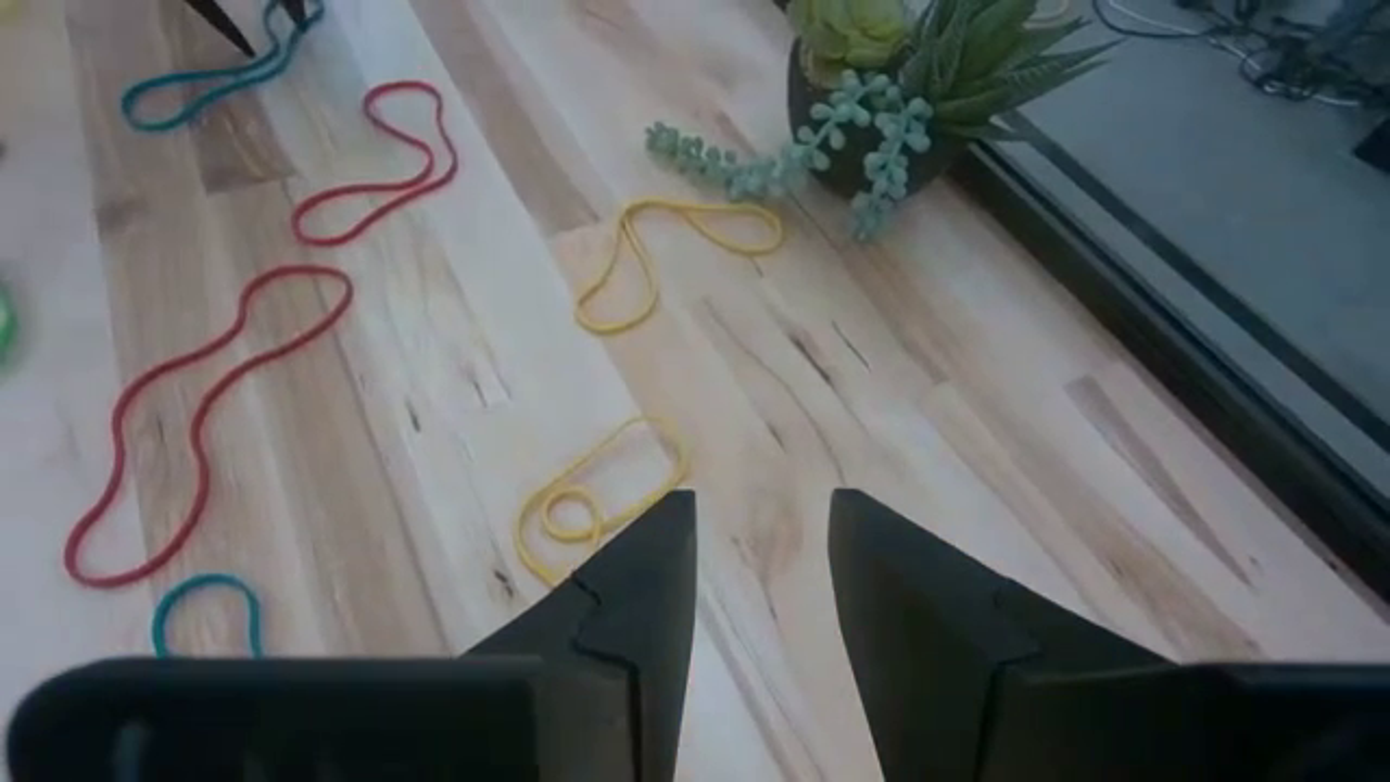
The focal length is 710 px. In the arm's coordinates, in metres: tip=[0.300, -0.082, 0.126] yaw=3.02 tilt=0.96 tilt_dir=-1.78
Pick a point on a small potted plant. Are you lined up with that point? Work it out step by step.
Small potted plant: at (904, 83)
Spot straight below the gripper: (677, 702)
Error right in the image ≈ 0.086 m
Error up in the image ≈ 0.240 m
Image right, in the arm's axes = (cos(yaw), sin(yaw)) = (cos(3.02), sin(3.02)) = (-0.993, 0.121)
Image up, in the arm's axes = (-sin(yaw), cos(yaw)) = (-0.121, -0.993)
Move = error right × image right + error up × image up = 0.086 × (-0.993, 0.121) + 0.240 × (-0.121, -0.993) = (-0.114, -0.228) m
New position = tip + move = (0.300, -0.082) + (-0.114, -0.228) = (0.186, -0.310) m
Length of the move = √((-0.114)² + (-0.228)²) = 0.255 m
Lined up (within 0.02 m)? 0.255 ≥ 0.02, so no
